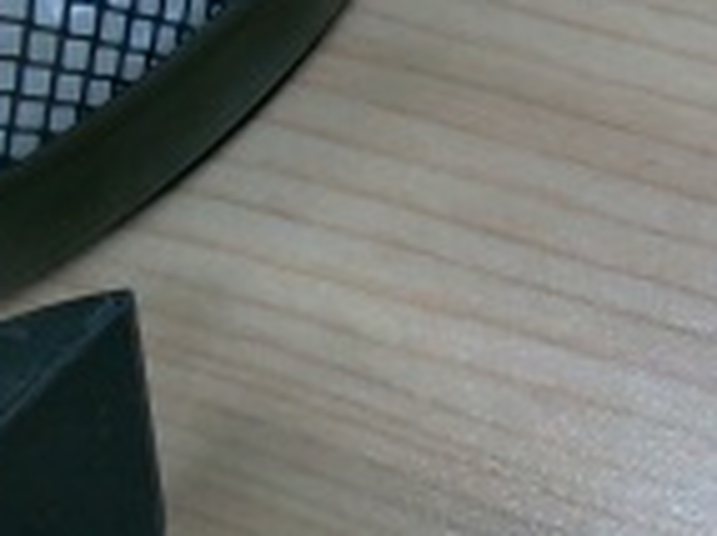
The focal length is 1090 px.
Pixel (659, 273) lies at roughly 136 millimeters from the camera.
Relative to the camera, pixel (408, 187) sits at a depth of 148 millimeters.
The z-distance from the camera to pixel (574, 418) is 130 millimeters.
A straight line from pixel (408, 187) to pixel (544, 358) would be 31 millimeters long.
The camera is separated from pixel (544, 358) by 134 millimeters.
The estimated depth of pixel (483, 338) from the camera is 137 millimeters.
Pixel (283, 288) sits 145 millimeters from the camera.
